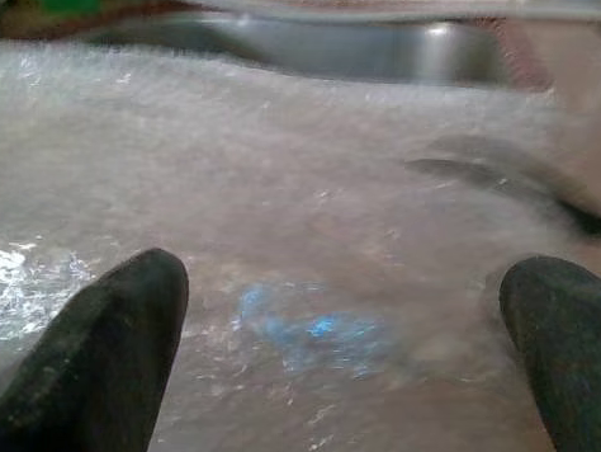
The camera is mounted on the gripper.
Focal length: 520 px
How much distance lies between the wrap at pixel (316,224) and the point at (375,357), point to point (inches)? 1.7 in
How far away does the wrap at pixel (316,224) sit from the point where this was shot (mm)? 139 mm
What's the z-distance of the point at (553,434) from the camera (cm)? 8.1 cm
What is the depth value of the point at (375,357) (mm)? 110 mm
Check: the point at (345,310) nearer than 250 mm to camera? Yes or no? Yes
